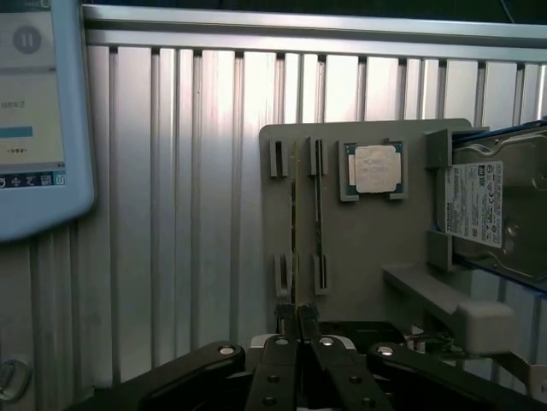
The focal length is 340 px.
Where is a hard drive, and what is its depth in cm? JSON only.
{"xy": [496, 205], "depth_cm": 23.8}
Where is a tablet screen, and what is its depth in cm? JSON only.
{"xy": [35, 111], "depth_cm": 28.9}
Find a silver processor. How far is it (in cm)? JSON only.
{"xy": [374, 169], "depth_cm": 31.1}
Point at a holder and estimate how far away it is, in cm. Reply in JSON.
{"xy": [359, 257], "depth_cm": 33.0}
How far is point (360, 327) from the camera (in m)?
0.295
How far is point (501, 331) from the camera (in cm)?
19.8
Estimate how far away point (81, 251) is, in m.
0.329
